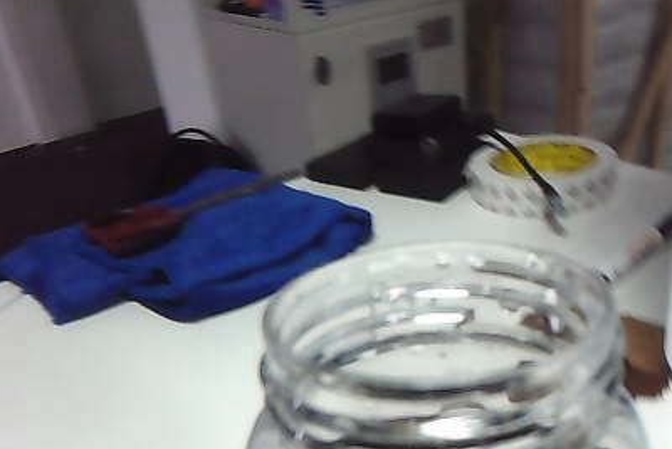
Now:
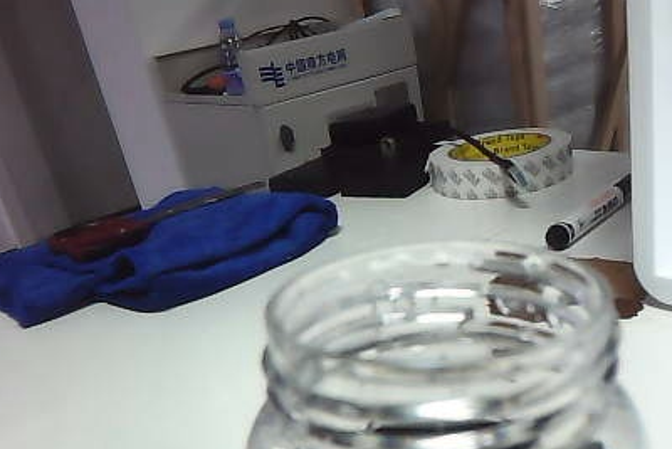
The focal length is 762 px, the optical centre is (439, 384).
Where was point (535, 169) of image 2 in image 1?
[576, 192]
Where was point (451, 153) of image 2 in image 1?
[492, 162]
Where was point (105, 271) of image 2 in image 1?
[139, 274]
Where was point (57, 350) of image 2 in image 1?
[89, 358]
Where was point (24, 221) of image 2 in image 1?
[47, 115]
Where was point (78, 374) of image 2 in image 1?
[109, 392]
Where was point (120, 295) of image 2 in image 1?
[153, 300]
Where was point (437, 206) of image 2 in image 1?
[475, 218]
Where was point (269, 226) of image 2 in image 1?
[304, 236]
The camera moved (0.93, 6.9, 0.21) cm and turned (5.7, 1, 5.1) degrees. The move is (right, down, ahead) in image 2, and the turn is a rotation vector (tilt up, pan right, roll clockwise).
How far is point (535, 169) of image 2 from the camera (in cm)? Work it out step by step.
Same point in image 1: (576, 192)
Lens distortion: small
Without the rotation = (576, 192) rotated by (-5.7, -1, -5.1) degrees = (546, 261)
Shift in y = 261 - 169 = 92 px
Pixels from centre = 261 - 384 = -123 px
Depth = (focal length · move down - pixels from centre · move ahead) / shift = (762 · 6.9 - (-123) · 0.21) / 92 = (5257.8 - (-25.83)) / 92 = 5283.63 / 92 = 57.4 cm
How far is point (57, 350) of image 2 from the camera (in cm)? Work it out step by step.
Same point in image 1: (89, 358)
Lens distortion: small
Without the rotation = (89, 358) rotated by (-5.7, -1, -5.1) degrees = (74, 466)
Shift in y = 466 - 350 = 116 px
Pixels from centre = 466 - 384 = 82 px
Depth = (focal length · move down - pixels from centre · move ahead) / shift = (762 · 6.9 - 82 · 0.21) / 116 = (5257.8 - 17.22) / 116 = 5240.58 / 116 = 45.2 cm
